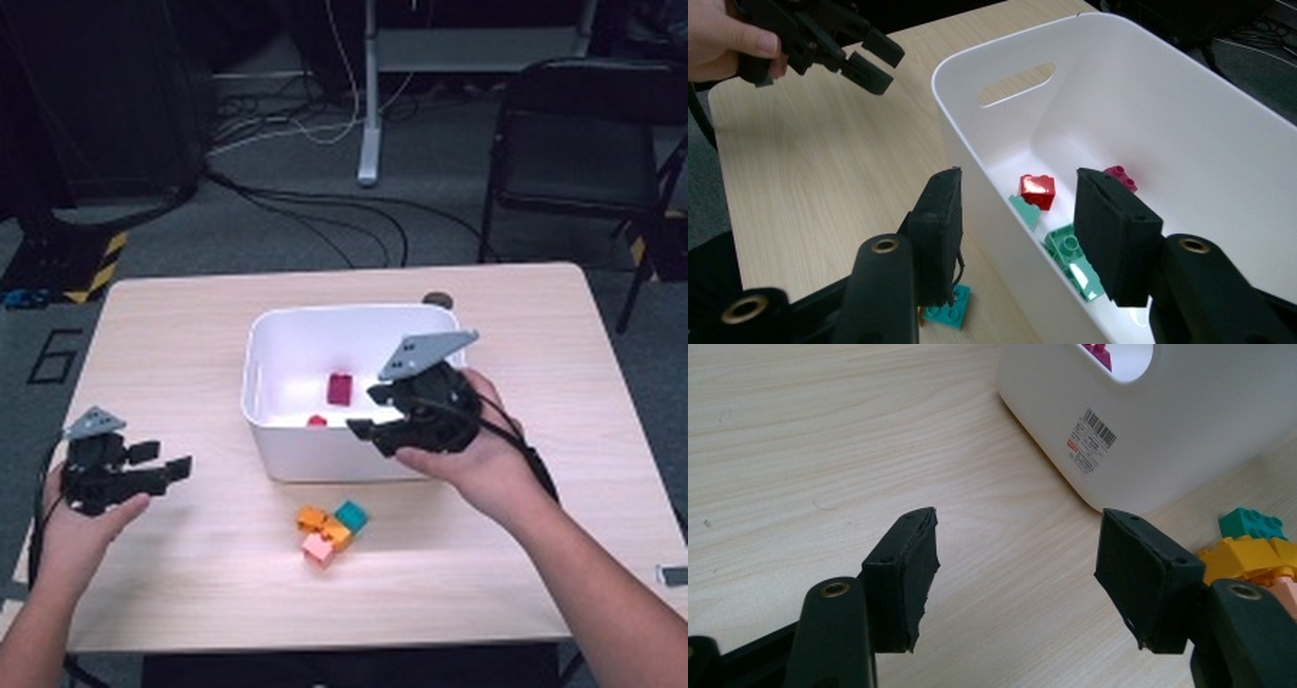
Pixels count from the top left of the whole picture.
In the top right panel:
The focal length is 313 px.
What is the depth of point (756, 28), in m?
0.24
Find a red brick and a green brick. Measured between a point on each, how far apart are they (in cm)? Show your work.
Red brick: pixel (1037, 192), depth ≈ 28.8 cm
Green brick: pixel (1076, 264), depth ≈ 26.0 cm
Gap in the image plane ≈ 6.5 cm
Depth gap = 28.8 − 26.0 = 2.8 cm
Distance = √(gap in the image plane² + depth gap²) = √(6.5² + 2.8²) = 7.1 cm
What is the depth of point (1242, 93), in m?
0.21
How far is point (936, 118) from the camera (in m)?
0.39
